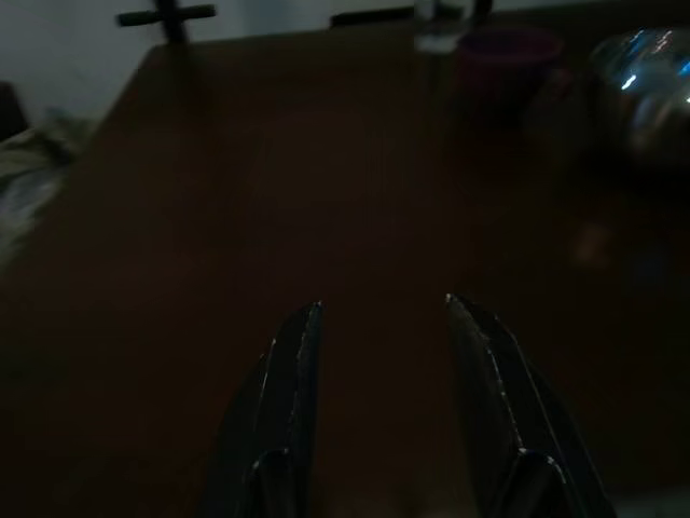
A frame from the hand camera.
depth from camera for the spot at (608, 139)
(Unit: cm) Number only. 33.2
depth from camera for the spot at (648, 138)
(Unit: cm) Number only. 30.4
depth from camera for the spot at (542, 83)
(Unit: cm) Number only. 37.4
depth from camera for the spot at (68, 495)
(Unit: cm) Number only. 18.5
